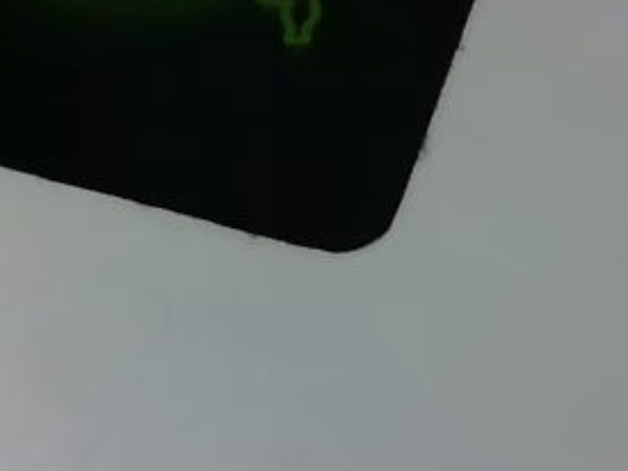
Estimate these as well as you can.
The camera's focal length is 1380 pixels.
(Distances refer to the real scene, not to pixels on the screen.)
The estimated distance from point <83, 430> to point <528, 449> is 123 millimetres.
Seen from the camera, point <528, 449> lies at a depth of 372 millimetres.
The direct distance between point <60, 366> and point <53, 122> works out to 87 millimetres.
Seen from the camera, of point <400, 424> and point <53, 122> the further one is point <53, 122>.
Measured from the camera, point <60, 366> is 396 millimetres away.
Point <81, 328> has a depth from the camera of 402 millimetres.
Point <83, 430> is at a depth of 384 millimetres.
